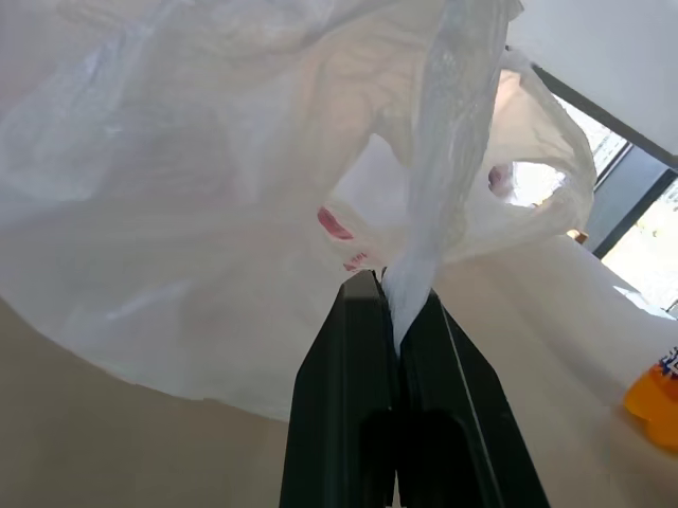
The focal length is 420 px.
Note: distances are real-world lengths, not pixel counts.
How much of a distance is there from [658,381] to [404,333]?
324mm

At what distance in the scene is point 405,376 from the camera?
0.200 feet

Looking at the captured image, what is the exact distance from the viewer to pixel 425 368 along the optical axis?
0.197 feet

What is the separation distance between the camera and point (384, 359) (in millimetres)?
61

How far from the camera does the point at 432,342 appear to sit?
64 mm

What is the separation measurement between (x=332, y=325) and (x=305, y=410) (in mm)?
15

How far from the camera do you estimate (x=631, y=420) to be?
0.301 metres

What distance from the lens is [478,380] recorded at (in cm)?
6.2

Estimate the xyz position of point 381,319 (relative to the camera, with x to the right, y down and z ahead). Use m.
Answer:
(0.007, 0.010, 0.066)

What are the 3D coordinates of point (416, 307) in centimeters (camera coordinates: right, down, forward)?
(1.3, 0.9, 7.0)

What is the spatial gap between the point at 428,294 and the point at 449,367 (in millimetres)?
15

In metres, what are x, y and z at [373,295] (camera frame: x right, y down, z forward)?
(0.006, 0.007, 0.071)

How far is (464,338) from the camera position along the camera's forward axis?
6.8 centimetres

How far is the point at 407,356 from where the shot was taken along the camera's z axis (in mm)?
62

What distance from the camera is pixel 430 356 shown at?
0.062 meters
